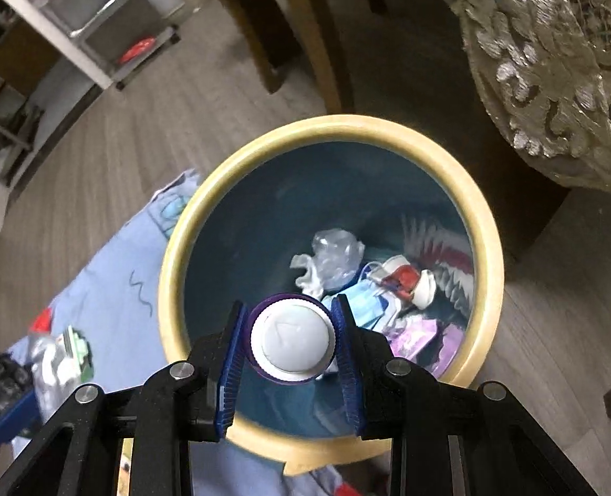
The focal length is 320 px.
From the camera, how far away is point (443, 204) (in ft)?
0.734

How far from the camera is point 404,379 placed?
0.075m

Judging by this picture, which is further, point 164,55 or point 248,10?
point 164,55

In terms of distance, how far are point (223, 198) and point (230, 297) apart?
102 millimetres

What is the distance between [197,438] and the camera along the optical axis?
6.7 cm

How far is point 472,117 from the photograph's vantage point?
49.0 cm

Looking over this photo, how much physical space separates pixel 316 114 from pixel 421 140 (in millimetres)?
451

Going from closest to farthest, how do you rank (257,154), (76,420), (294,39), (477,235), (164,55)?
(76,420), (477,235), (257,154), (294,39), (164,55)

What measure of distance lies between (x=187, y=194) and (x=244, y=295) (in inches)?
5.77

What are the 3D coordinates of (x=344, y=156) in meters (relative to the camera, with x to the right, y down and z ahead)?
(0.034, -0.078, 0.270)

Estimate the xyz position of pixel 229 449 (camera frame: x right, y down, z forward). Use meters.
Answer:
(-0.056, 0.157, 0.211)

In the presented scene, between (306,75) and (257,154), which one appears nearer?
(257,154)

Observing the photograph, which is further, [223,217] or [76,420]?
[223,217]

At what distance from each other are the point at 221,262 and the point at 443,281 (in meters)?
0.241

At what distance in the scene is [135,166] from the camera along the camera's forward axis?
0.795 metres

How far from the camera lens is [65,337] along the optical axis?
1.012 ft

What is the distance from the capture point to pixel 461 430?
0.224 ft

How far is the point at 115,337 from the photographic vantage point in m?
0.295

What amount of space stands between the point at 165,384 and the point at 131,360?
0.850ft

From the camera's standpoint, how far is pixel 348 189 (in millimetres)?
313

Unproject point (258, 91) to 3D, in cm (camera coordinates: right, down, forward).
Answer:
(-11.0, -37.5, 70.7)

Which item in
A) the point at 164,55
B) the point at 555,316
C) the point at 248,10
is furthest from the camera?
the point at 164,55

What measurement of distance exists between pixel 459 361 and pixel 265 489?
0.170 meters
